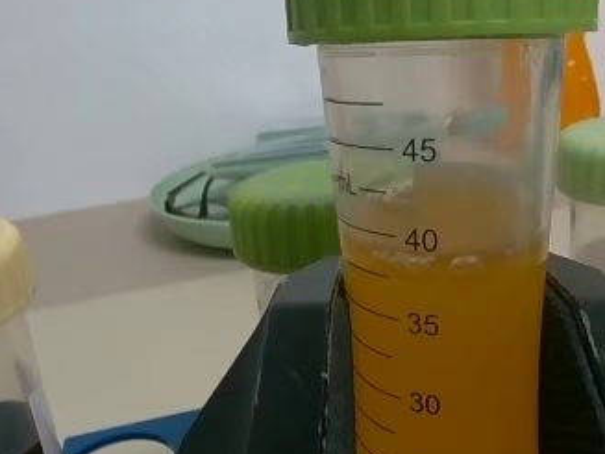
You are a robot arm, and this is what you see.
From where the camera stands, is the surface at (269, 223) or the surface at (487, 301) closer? surface at (487, 301)
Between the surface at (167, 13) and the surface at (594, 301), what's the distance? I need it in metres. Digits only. 0.513
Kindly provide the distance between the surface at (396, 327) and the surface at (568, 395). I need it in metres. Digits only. 0.020
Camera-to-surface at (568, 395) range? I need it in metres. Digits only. 0.072
